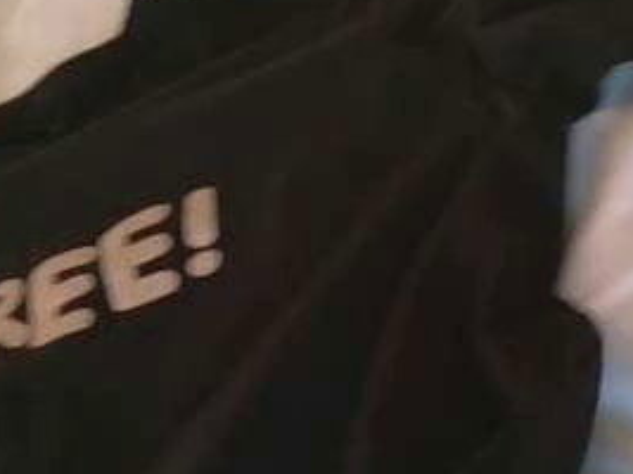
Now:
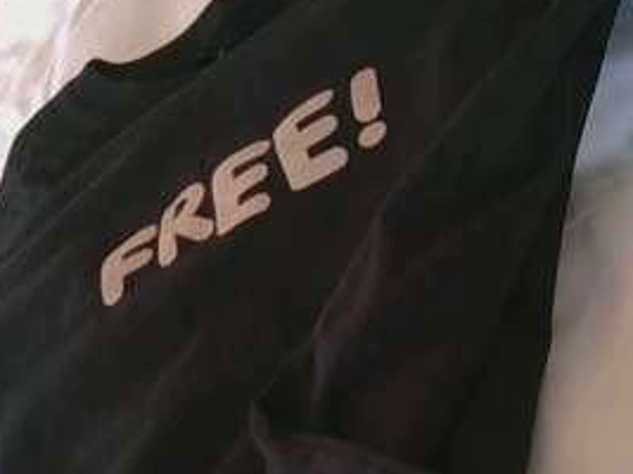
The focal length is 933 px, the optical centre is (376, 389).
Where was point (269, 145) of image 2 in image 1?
[96, 254]
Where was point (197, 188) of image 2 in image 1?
[14, 285]
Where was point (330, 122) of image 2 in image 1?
[164, 240]
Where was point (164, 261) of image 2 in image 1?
out of view
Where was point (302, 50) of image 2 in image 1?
[140, 154]
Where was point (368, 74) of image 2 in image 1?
[204, 195]
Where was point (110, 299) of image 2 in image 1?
out of view
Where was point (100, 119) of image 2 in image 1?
out of view
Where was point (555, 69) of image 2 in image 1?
[391, 241]
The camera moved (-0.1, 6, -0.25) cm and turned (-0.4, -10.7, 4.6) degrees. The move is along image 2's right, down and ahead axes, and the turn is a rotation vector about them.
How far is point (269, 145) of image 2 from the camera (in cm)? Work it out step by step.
Same point in image 1: (96, 254)
Lens distortion: small
With the camera's turn undone = (96, 254) rotated by (0.4, 10.7, -4.6) degrees = (268, 268)
Shift in y = 268 - 145 = 123 px
Pixels from centre = 268 - 389 = -121 px
Depth = (focal length * move down - pixels from centre * move ahead) / shift = (933 * 6 - (-121) * (-0.25)) / 123 = (5598 - 30.25) / 123 = 5567.75 / 123 = 45.3 cm
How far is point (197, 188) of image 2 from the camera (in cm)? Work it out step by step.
Same point in image 1: (14, 285)
Lens distortion: small
With the camera's turn undone = (14, 285) rotated by (0.4, 10.7, -4.6) degrees = (196, 305)
Shift in y = 305 - 188 = 117 px
Pixels from centre = 305 - 389 = -84 px
Depth = (focal length * move down - pixels from centre * move ahead) / shift = (933 * 6 - (-84) * (-0.25)) / 117 = (5598 - 21) / 117 = 5577 / 117 = 47.7 cm
